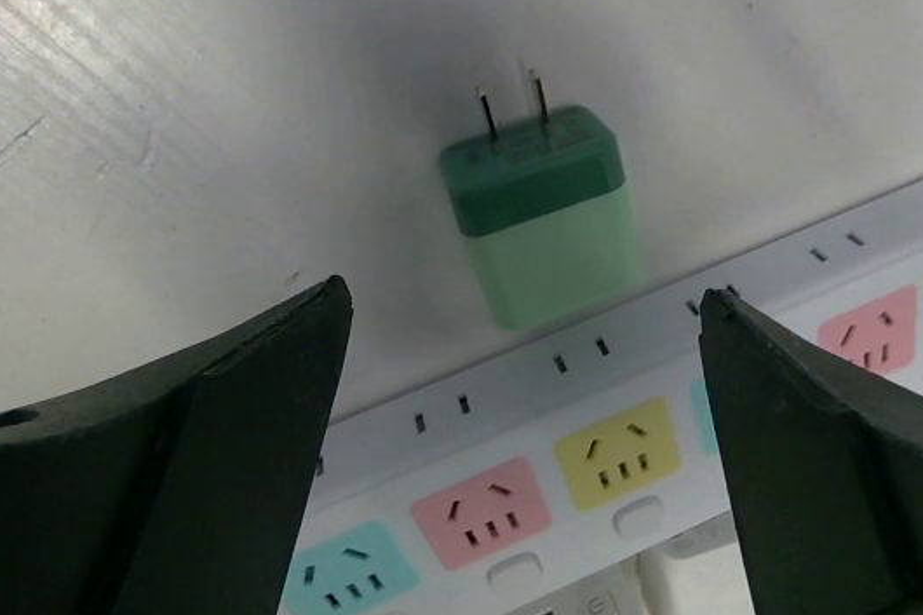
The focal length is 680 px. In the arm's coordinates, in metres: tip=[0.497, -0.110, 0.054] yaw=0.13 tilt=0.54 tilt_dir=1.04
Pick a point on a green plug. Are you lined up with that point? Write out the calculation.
Green plug: at (538, 215)
Going straight down, the gripper lands at: (504, 268)
Error right in the image: about 0.008 m
Error up in the image: about 0.013 m
Image right, in the arm's axes = (cos(yaw), sin(yaw)) = (cos(0.13), sin(0.13)) = (0.992, 0.130)
Image up, in the arm's axes = (-sin(yaw), cos(yaw)) = (-0.130, 0.992)
Move = error right * image right + error up * image up = 0.008 * (0.992, 0.130) + 0.013 * (-0.130, 0.992) = (0.006, 0.014) m
New position = tip + move = (0.497, -0.110) + (0.006, 0.014) = (0.503, -0.096) m
Length of the move = sqrt(0.006^2 + 0.014^2) = 0.015 m
Lined up (within 0.02 m)? 0.015 < 0.02, so yes
